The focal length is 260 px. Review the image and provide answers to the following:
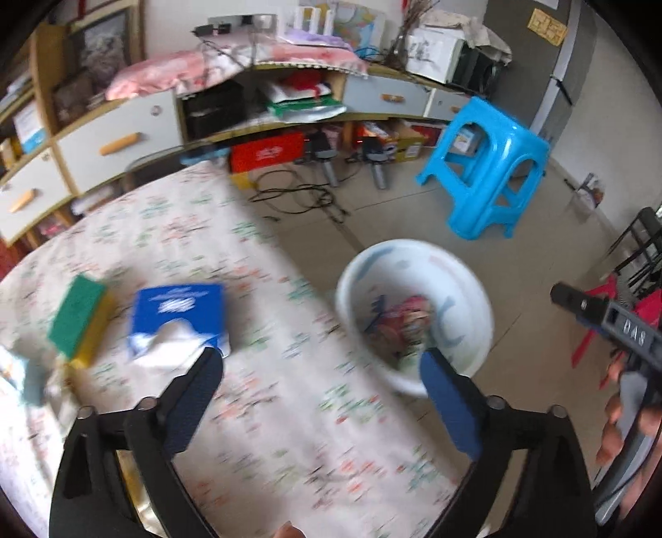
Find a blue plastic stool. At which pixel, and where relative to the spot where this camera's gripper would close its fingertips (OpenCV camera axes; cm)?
(488,166), offset (53.0, -39.8, 50.5)

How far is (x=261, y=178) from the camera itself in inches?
30.03

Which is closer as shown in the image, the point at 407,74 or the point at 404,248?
the point at 404,248

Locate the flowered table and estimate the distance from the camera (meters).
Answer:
(199, 231), 0.266 meters

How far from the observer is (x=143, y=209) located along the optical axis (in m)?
0.277

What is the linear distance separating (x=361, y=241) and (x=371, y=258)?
1.218 feet

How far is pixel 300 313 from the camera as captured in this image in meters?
0.229

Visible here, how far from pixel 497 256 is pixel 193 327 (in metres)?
0.929

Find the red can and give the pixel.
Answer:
(408, 318)

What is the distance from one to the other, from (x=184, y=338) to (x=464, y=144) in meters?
1.684

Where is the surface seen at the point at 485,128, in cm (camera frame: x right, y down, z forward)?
(53.2, -49.2, 60.0)

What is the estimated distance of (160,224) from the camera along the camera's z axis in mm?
266

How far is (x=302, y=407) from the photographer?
0.182m

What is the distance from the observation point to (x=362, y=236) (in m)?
0.671

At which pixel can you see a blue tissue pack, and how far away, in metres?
[177,314], 0.191 metres

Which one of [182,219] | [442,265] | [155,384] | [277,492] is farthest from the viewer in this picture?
[442,265]

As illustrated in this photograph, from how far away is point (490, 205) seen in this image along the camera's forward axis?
2.314 feet

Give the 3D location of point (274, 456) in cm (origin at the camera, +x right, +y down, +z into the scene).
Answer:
(-3.8, 13.5, 15.6)

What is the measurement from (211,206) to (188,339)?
0.585ft

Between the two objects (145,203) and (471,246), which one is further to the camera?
(471,246)

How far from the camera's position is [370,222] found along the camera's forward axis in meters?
0.710

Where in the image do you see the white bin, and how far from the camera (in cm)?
(476,290), 27.2 cm
